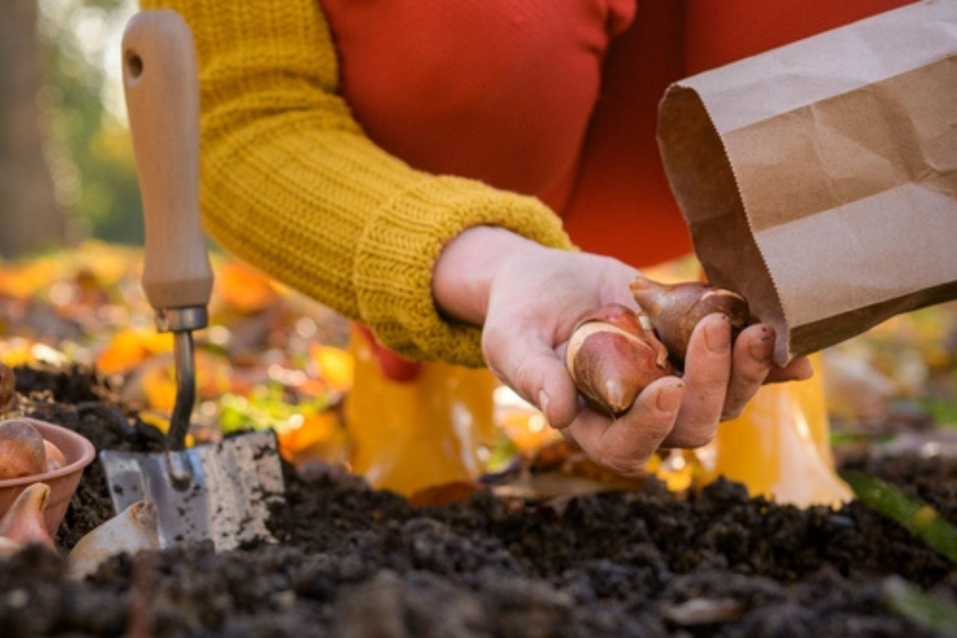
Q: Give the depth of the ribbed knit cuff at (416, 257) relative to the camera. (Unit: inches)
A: The ribbed knit cuff at (416, 257) sits about 31.4in away.
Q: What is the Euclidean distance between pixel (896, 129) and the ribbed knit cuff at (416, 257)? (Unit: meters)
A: They're about 0.218m apart.
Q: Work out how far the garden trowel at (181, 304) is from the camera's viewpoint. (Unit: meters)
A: Looks like 0.827m.
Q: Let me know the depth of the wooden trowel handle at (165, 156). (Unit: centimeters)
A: It's roughly 81.6cm from the lens.
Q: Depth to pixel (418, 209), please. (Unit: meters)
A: Close to 0.810m.
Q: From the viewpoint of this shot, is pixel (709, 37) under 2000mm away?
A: Yes
